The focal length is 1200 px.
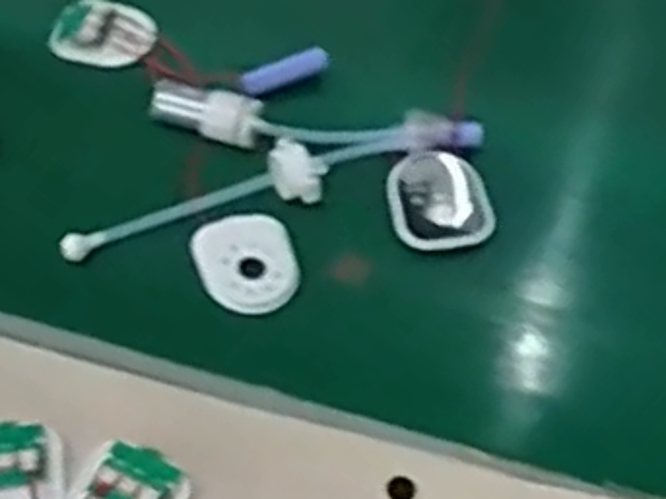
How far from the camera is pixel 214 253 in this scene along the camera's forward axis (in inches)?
24.66

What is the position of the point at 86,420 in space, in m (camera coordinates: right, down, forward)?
(-0.115, 0.080, 0.553)

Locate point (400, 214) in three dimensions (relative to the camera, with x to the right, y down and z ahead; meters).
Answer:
(0.036, -0.019, 0.655)

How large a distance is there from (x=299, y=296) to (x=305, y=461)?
0.429ft

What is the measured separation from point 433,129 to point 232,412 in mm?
207

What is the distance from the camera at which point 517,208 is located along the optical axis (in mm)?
882

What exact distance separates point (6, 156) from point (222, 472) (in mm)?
251

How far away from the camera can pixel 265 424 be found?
0.563m

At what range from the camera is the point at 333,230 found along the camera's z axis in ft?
2.147

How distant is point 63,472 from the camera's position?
540 mm

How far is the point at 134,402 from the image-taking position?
1.847 feet

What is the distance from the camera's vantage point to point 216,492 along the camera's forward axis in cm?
53.9

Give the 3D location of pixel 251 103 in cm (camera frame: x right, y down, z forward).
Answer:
(-4.6, -8.2, 68.2)

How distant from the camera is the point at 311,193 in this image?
2.161 ft

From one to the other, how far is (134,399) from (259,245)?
0.376 ft

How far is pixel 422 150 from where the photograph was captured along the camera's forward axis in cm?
67.6

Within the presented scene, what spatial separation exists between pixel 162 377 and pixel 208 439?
0.046m

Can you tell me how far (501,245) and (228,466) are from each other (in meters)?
0.390
